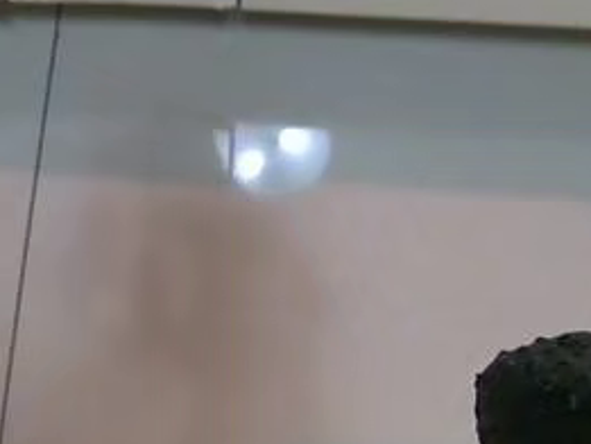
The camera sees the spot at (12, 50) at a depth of 697 millimeters.
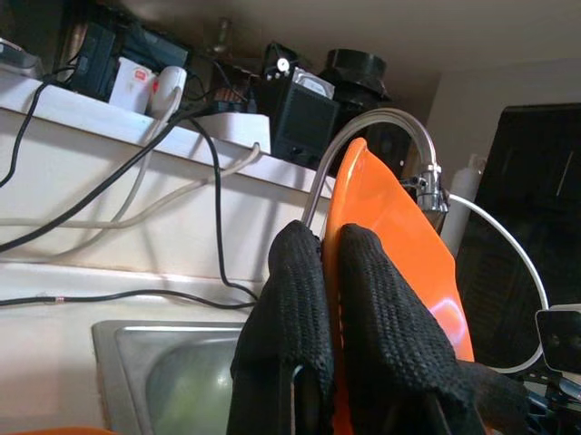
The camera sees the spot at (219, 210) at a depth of 439 millimeters.
